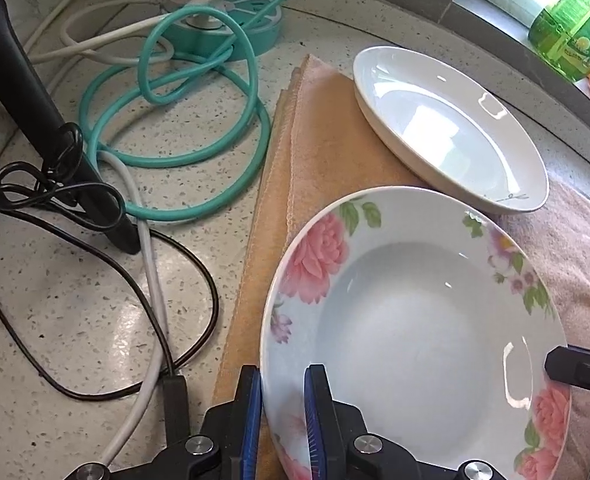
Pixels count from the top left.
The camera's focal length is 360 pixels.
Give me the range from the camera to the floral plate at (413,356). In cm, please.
16.3 centimeters.
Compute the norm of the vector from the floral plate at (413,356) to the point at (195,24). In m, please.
0.291 meters.
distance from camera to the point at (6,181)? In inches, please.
7.6 inches.
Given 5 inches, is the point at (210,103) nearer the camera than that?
No.
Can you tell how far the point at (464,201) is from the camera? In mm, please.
201 millimeters.
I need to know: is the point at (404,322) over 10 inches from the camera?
No.
